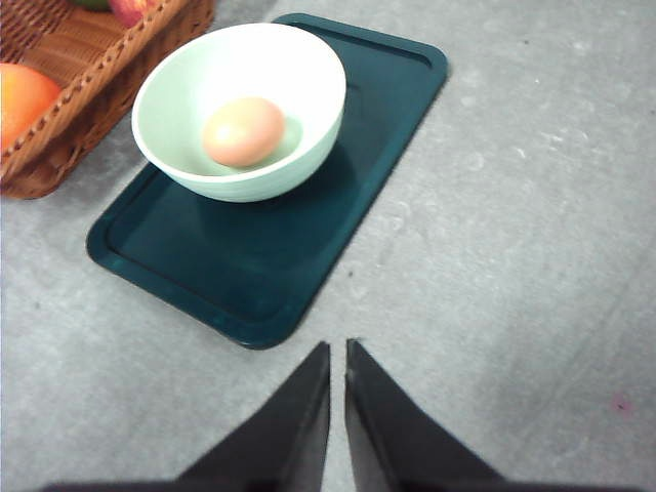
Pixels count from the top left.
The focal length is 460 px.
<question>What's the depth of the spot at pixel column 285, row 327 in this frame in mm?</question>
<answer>269</answer>
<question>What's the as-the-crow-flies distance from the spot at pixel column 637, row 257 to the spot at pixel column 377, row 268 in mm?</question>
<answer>151</answer>
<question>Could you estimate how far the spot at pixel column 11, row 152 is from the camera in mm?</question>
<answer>287</answer>
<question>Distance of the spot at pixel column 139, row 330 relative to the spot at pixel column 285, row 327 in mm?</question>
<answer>93</answer>
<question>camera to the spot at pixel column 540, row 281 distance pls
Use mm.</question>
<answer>273</answer>
